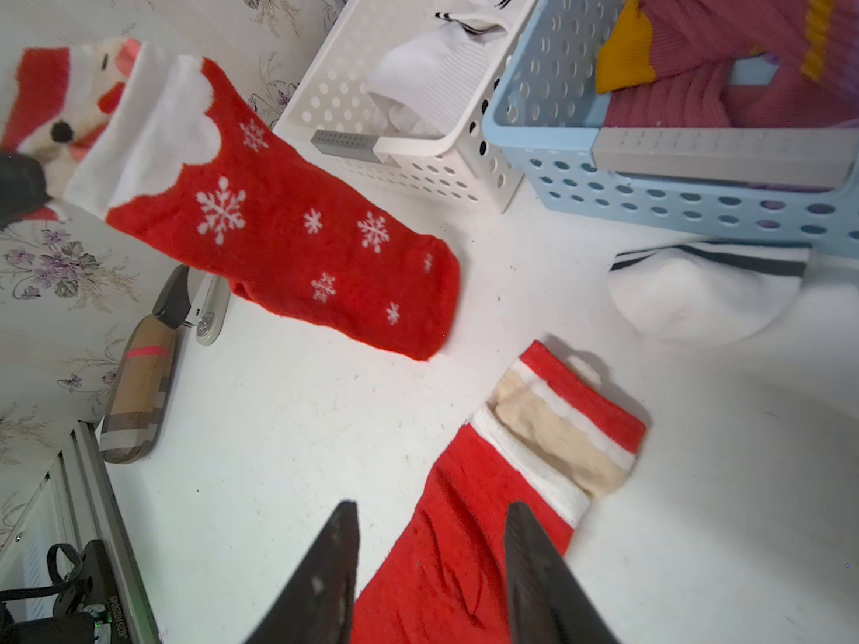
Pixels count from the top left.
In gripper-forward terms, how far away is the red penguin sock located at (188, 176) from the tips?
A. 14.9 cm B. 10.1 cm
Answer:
B.
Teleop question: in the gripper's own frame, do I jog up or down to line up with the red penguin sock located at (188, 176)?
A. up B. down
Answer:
A.
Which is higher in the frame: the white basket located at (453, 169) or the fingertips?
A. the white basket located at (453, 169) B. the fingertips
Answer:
A.
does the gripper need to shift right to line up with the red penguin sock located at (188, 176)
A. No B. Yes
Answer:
A.
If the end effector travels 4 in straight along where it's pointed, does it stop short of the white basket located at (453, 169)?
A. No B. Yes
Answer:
B.
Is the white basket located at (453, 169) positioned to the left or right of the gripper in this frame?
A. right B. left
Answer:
A.
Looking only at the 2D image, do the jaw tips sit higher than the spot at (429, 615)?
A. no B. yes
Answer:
B.
